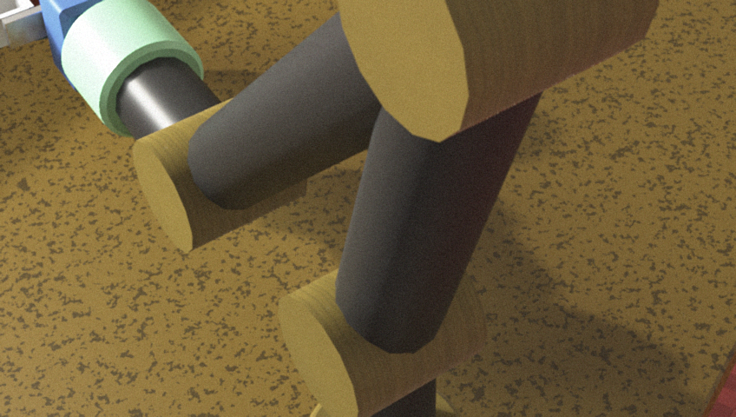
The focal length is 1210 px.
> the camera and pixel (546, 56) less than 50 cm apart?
Yes
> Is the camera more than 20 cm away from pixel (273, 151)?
Yes
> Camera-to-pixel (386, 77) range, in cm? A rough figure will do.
34 cm
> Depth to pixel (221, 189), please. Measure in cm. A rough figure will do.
56 cm
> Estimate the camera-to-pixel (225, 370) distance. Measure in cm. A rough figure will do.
65 cm
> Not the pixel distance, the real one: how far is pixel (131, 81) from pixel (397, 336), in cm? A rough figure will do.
24 cm
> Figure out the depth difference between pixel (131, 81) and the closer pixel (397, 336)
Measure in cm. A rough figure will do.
16 cm
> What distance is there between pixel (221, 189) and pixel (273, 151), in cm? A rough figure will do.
9 cm
